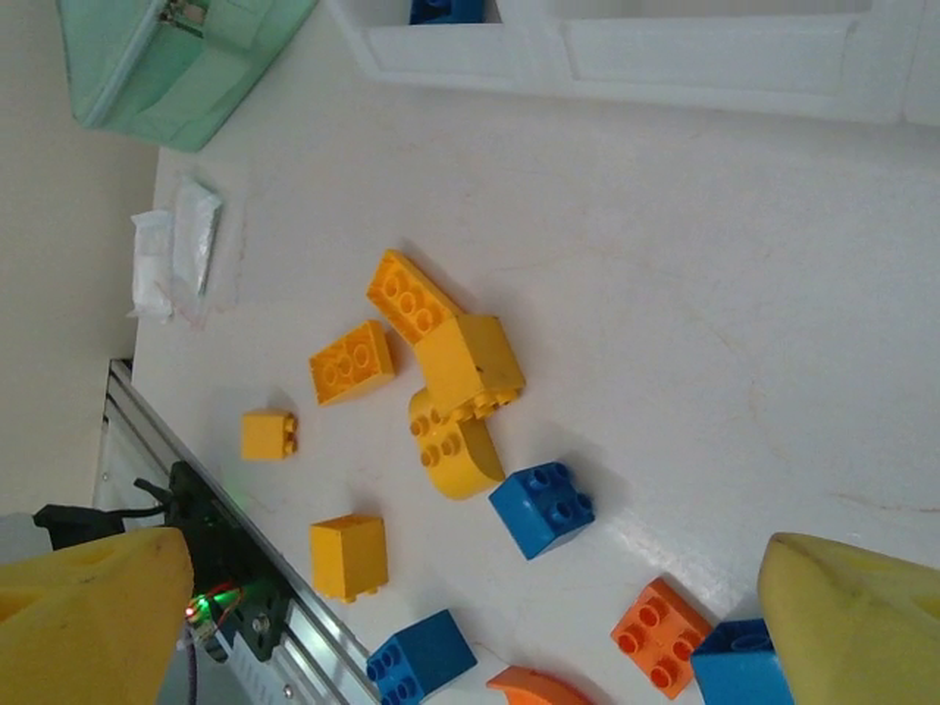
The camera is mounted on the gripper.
Of right or left, which half of the picture lacks the mint-green case at (x=162, y=69)?

Right.

Which of left or right would make the claim 'the orange brick at (x=661, y=630) isn't on the gripper's ___' the truth, judging by the camera view?

Left.

Which direction, right or left, do you sweep the orange brick at (x=661, y=630) to get it closer to the gripper, as the camera sees it?

Left.

